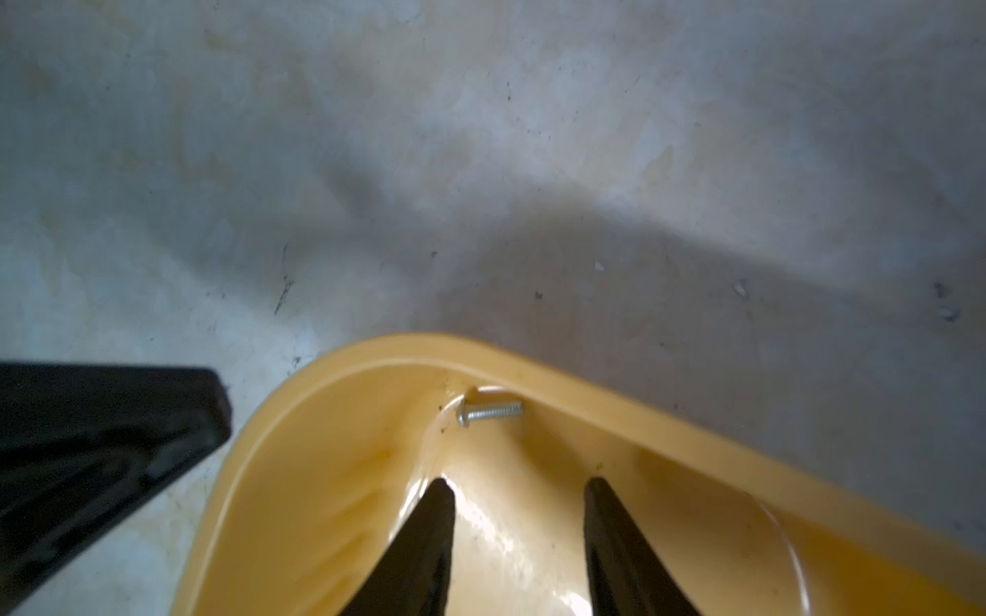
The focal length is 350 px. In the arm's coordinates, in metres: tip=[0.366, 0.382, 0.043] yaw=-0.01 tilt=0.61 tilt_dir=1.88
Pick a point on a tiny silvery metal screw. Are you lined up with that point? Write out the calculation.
Tiny silvery metal screw: pixel (494, 409)
Spot straight below the gripper: (528, 469)
Error right in the picture ≈ -0.011 m
Error up in the picture ≈ 0.019 m
Picture right, in the arm's axes = (cos(yaw), sin(yaw)) = (cos(-0.01), sin(-0.01)) = (1.000, -0.010)
Picture up, in the arm's axes = (-sin(yaw), cos(yaw)) = (0.010, 1.000)
Move = error right × picture right + error up × picture up = -0.011 × (1.000, -0.010) + 0.019 × (0.010, 1.000) = (-0.011, 0.019) m
Target = tip + move = (0.366, 0.382) + (-0.011, 0.019) = (0.355, 0.401) m
Distance to move = √((-0.011)² + 0.019²) = 0.022 m
Lined up (within 0.02 m)? 0.022 ≥ 0.02, so no
